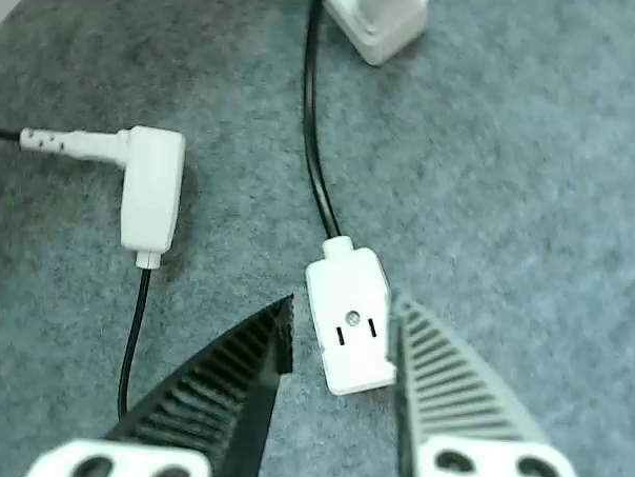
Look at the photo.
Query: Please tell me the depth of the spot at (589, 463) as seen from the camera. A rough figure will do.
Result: 17 cm.
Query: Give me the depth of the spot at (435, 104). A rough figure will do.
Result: 20 cm.
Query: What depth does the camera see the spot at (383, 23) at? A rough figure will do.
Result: 18 cm.
